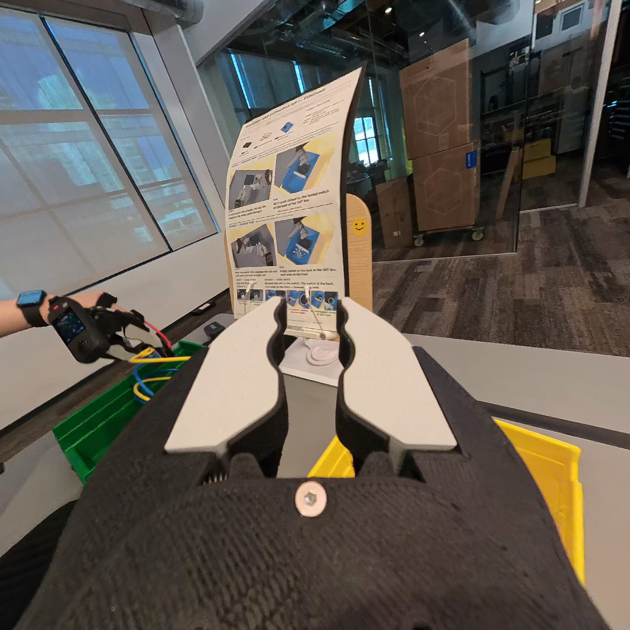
| the counter at (511, 375) depth value (cm) | 44.6 |
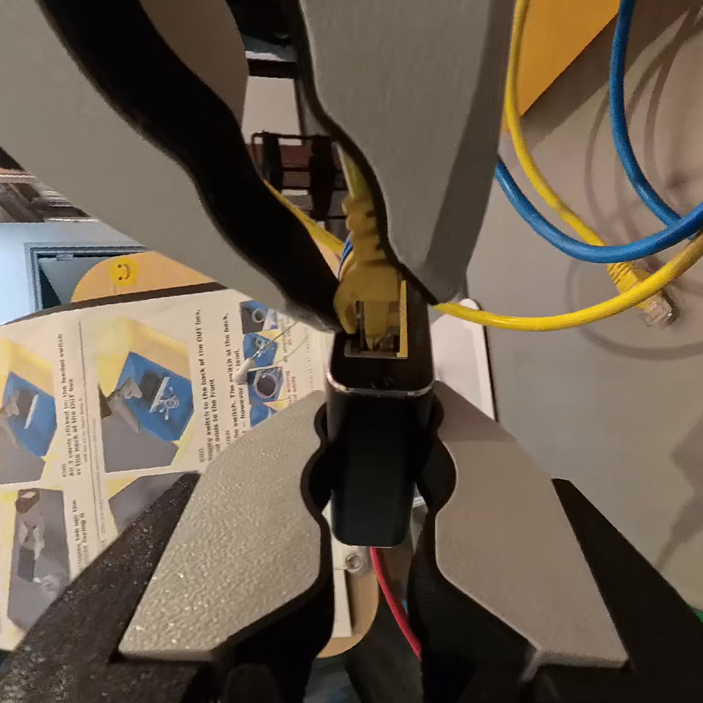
| the spot at pixel (119, 499) depth value (cm) | 37.7 |
